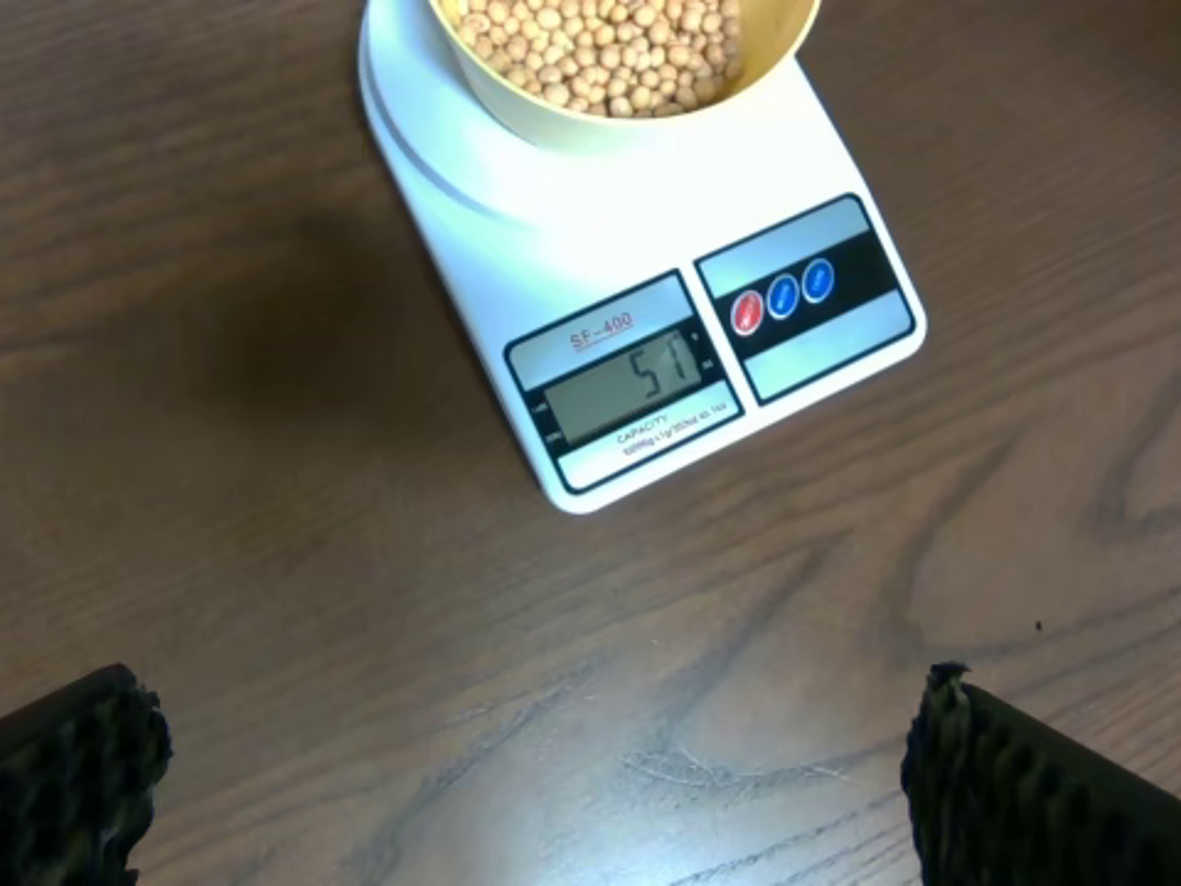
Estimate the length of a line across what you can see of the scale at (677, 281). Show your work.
Actual size ≈ 15.0 cm
Opposite edges: (442, 274), (816, 97)
Size in the image = √((816 − 442)² + (274 − 97)²) = 414 px
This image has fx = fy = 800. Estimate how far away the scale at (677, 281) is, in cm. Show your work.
Depth = focal length × actual size / size in the image = 800 × 15.0 / 414 = 29.0 cm
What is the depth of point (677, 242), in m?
0.275
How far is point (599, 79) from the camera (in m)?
0.248
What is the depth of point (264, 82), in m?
0.297
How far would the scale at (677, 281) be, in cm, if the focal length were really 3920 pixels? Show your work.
Depth = focal length × actual size / size in the image = 3920 × 15.0 / 414 = 142.0 cm
